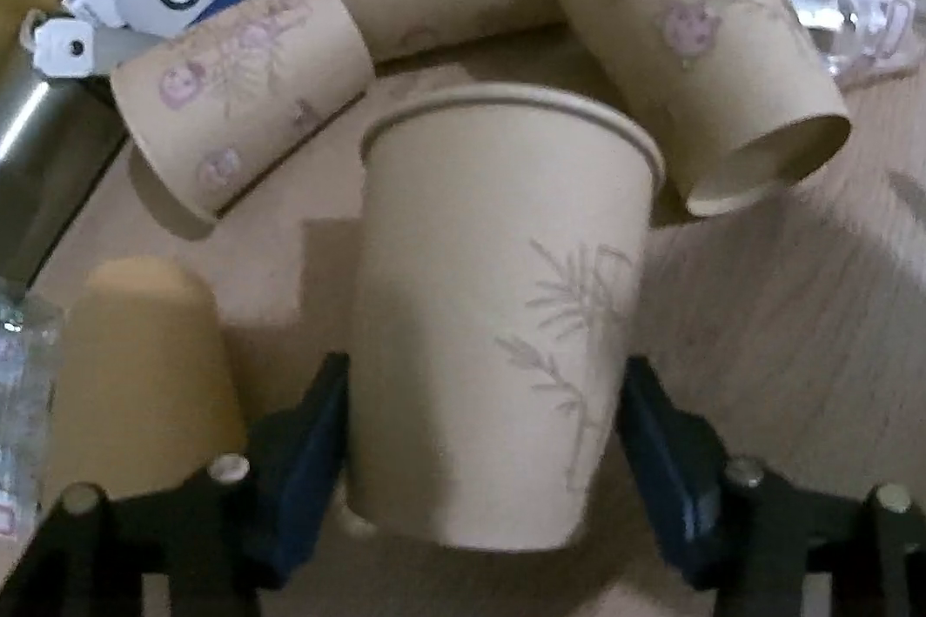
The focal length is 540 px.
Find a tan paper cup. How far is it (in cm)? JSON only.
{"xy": [508, 200], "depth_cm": 9.3}
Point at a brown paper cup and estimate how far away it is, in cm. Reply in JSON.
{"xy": [213, 105], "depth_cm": 15.3}
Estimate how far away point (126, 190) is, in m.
0.218
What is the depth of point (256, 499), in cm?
7.1
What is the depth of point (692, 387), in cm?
13.1
